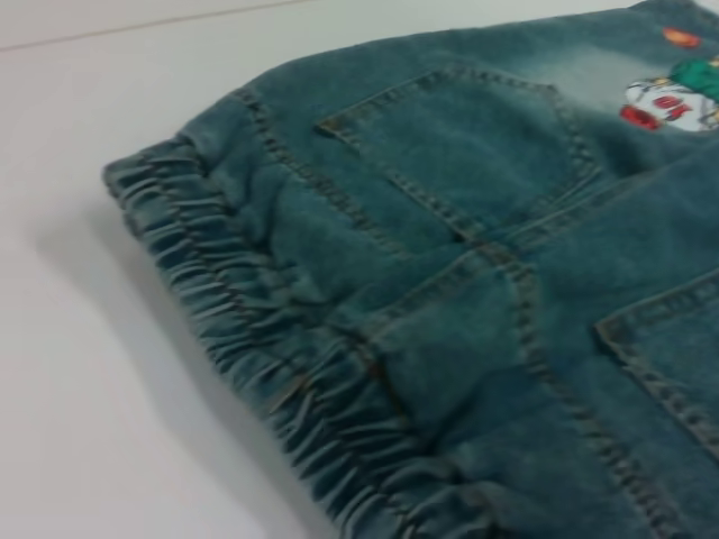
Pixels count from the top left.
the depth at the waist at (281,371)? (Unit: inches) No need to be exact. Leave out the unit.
9
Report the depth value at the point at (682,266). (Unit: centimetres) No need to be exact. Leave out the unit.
31
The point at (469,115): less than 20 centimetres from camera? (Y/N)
N.
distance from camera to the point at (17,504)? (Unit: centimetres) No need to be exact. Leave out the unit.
21
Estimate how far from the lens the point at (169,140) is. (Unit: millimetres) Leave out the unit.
303
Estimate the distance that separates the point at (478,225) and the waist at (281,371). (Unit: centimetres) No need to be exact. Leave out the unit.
13
